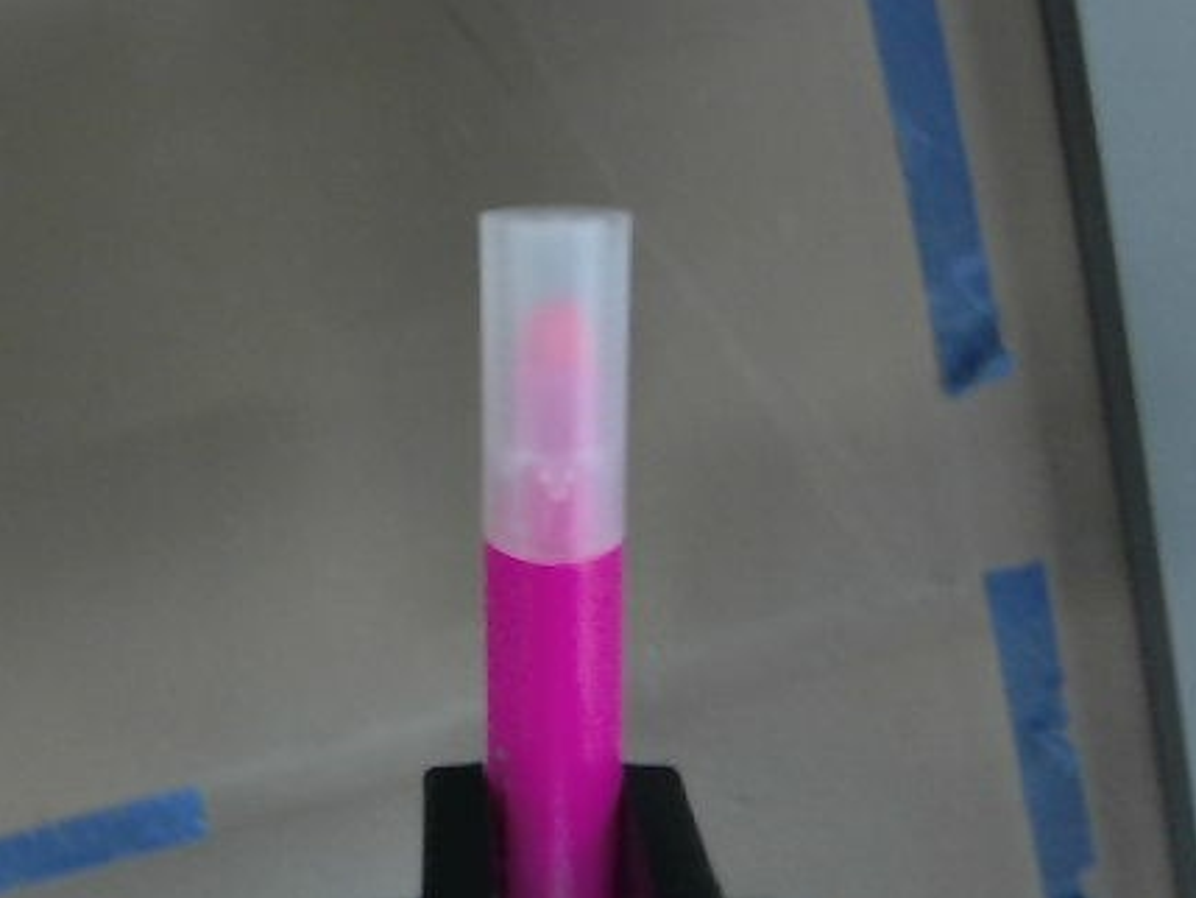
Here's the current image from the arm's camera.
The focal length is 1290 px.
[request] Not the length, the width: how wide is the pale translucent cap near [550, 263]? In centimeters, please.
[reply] 1.6 centimeters
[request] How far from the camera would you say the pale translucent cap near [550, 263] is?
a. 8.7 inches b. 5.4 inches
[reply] b
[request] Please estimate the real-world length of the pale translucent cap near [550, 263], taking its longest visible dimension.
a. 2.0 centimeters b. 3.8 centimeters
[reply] b
